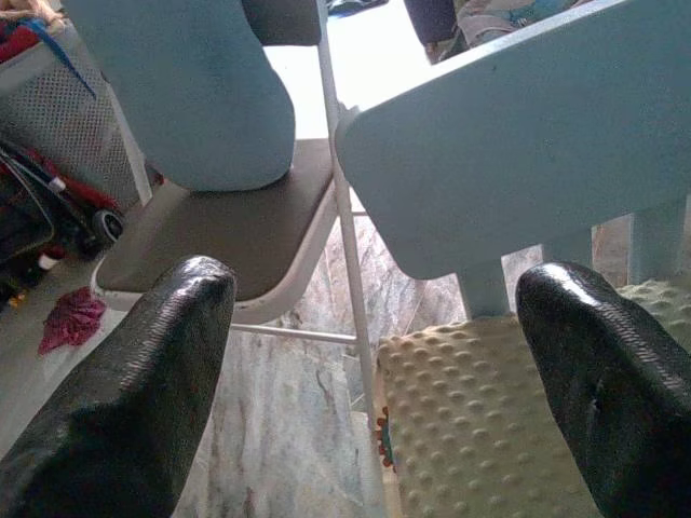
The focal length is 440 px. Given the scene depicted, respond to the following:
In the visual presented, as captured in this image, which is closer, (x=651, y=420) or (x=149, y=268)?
(x=651, y=420)

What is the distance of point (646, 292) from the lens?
0.41 m

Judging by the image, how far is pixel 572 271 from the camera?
0.09 m

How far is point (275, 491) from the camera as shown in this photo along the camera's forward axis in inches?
31.77

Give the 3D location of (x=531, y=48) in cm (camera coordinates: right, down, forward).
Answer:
(12.9, -15.0, 31.3)

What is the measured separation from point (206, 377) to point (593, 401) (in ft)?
0.23

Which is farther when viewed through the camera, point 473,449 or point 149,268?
point 149,268

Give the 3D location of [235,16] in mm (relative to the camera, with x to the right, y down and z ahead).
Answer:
(-147, -310, 562)

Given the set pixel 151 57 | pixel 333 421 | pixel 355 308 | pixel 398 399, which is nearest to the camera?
pixel 398 399

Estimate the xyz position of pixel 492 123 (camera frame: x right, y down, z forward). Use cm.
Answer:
(11.0, -10.5, 34.1)

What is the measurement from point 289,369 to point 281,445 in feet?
0.51

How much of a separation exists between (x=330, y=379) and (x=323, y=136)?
0.48 m

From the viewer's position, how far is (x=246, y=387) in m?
0.95

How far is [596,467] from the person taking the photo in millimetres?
74

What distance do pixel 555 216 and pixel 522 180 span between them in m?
0.06

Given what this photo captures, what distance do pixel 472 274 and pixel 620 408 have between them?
38.0cm

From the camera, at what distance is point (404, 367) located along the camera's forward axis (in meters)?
0.45

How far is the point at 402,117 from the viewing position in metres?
0.33

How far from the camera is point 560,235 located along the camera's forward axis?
16.21 inches

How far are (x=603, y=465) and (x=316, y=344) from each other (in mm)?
914

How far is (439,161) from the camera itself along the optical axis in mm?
355

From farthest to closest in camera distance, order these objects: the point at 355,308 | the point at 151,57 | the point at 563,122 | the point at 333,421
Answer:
the point at 333,421, the point at 355,308, the point at 151,57, the point at 563,122

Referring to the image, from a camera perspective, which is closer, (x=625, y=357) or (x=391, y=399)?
(x=625, y=357)
